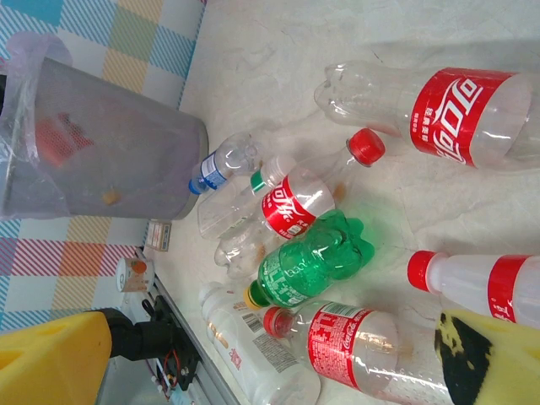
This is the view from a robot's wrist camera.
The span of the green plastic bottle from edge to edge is 5.4 cm.
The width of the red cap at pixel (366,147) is 2.6 cm.
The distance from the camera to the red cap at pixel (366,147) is 28.0 cm.
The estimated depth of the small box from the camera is 68.6 cm.
